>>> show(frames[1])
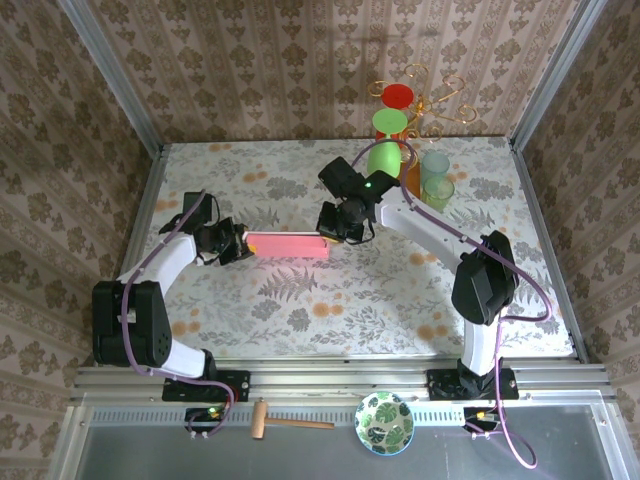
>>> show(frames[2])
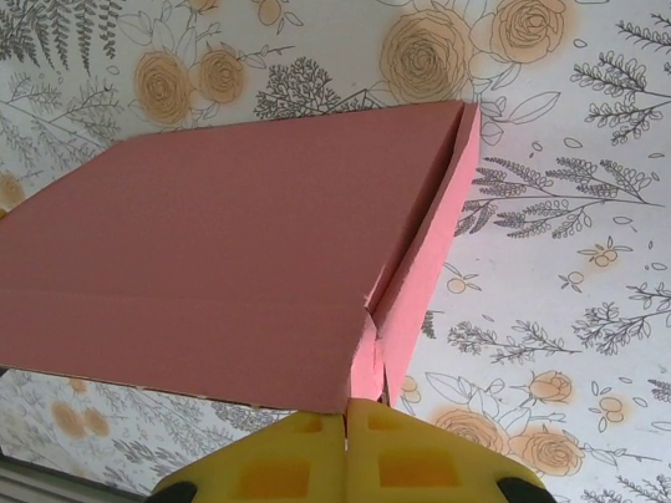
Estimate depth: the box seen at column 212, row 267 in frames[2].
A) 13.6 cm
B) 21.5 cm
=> A)
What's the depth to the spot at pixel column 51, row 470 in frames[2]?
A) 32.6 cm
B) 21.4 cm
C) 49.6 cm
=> C)
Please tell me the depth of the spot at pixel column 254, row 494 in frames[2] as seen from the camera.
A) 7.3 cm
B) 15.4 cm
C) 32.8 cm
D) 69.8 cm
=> A)
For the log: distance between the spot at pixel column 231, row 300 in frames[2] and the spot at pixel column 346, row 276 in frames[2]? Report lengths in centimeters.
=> 2.9 cm
